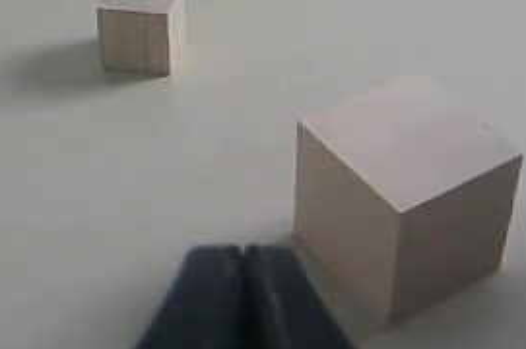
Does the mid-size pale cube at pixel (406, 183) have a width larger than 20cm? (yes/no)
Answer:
No
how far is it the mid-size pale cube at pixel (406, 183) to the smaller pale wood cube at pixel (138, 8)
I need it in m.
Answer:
Approximately 0.25m
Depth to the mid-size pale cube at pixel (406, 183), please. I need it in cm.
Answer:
Approximately 45cm
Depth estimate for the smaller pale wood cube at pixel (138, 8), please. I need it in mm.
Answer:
Approximately 633mm
